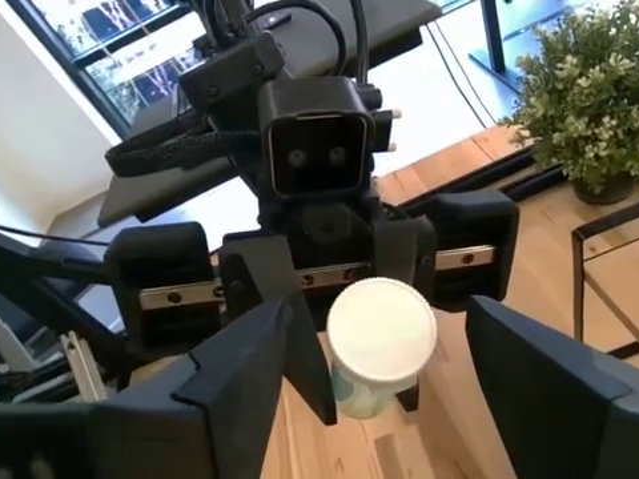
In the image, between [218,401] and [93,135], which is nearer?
[218,401]

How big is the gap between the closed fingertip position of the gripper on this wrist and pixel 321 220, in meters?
0.082

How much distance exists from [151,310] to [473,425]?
31.6cm

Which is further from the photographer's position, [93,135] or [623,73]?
[93,135]

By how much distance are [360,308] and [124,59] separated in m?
3.480

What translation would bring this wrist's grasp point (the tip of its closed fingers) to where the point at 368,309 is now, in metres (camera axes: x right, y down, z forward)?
(-0.004, 0.000, 0.001)

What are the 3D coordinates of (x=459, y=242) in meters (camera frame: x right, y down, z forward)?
(0.064, 0.001, 0.194)

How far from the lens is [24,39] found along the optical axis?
2694mm

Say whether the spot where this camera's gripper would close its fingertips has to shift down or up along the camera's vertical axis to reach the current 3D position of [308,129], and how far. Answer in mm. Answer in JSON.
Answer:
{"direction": "up", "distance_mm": 62}

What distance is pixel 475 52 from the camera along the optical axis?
2624mm

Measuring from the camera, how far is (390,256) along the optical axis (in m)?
0.167

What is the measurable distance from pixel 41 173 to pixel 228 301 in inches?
139.57

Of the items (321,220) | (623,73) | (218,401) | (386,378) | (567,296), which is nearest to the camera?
(218,401)

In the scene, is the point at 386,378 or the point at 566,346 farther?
the point at 386,378

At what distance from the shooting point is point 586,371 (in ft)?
0.211

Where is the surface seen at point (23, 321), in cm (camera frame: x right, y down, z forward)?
(-91.9, 25.5, 138.0)

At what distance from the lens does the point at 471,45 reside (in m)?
2.693

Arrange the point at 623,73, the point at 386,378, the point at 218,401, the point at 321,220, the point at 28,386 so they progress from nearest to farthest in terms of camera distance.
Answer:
the point at 218,401 → the point at 386,378 → the point at 321,220 → the point at 623,73 → the point at 28,386

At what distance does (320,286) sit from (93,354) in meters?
0.507

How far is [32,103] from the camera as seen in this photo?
2881 millimetres

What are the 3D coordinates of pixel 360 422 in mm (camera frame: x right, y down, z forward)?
(41, 183, 428)

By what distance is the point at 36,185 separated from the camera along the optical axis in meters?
3.149

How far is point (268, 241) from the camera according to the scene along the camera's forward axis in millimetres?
177

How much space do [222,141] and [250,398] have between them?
0.174 meters

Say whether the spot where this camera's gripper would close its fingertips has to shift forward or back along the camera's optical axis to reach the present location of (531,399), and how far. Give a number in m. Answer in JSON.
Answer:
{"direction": "back", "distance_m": 0.034}

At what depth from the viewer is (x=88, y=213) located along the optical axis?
3.254m

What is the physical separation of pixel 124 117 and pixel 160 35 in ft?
2.143
